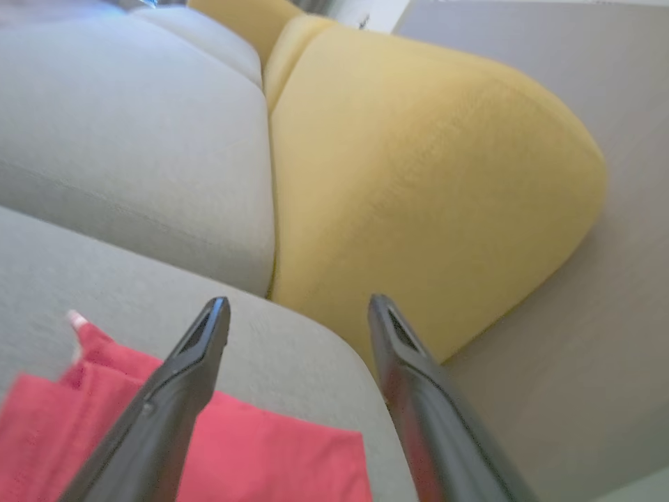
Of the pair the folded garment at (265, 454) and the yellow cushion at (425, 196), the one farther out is the yellow cushion.
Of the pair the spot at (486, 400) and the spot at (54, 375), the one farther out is the spot at (486, 400).
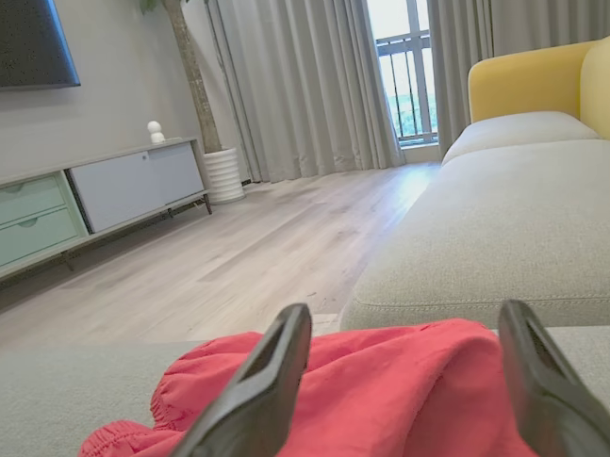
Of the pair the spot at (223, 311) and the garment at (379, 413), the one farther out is the spot at (223, 311).
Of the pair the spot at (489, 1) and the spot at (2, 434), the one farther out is the spot at (489, 1).
